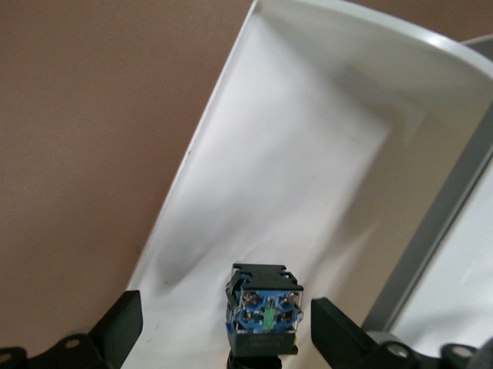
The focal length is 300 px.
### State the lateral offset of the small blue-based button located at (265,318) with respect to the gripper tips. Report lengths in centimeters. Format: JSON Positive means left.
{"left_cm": -1.9}

